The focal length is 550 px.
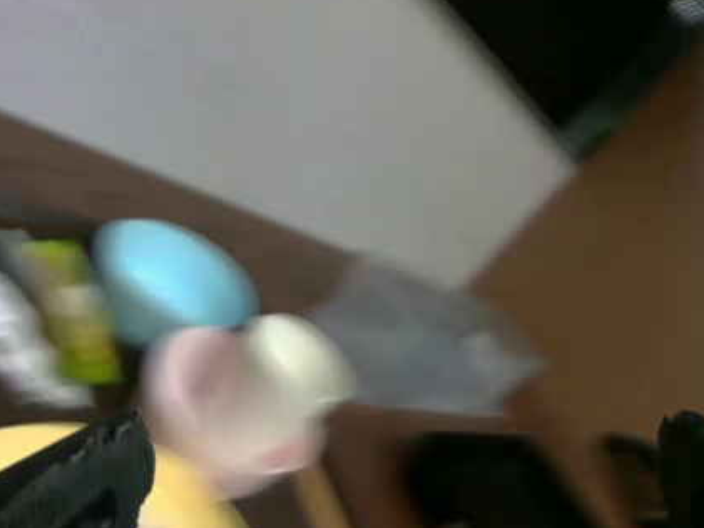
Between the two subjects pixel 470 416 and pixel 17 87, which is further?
pixel 470 416

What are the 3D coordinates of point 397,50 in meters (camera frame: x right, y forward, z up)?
(0.060, 0.706, 0.281)

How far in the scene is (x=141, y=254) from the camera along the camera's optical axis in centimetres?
45.2

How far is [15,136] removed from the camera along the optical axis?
524 millimetres

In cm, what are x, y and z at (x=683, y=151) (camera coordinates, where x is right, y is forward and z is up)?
(62.4, 96.3, 21.3)

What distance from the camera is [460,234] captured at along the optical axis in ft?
3.408

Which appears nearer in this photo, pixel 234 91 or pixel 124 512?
pixel 124 512

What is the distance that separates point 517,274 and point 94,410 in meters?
0.917

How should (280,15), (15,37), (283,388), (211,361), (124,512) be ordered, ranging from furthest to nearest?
(280,15) > (15,37) > (211,361) > (283,388) > (124,512)

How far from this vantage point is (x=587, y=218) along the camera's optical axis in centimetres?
104.3

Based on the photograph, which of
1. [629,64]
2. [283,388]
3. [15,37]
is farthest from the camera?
[629,64]

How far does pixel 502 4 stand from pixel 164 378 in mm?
674

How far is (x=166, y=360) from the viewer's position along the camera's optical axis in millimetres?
353

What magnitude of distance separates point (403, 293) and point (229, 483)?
1.290 ft

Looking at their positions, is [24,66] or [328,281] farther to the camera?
[328,281]

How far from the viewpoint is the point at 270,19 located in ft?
1.971

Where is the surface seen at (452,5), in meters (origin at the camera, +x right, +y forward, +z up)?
(0.135, 0.711, 0.348)

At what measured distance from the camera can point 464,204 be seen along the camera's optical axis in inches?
38.70

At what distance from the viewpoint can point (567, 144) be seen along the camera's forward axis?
3.373 feet

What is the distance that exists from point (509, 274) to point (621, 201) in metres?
0.265

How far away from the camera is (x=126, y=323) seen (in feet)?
1.276

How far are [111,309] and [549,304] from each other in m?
0.860

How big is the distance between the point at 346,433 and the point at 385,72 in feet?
1.536
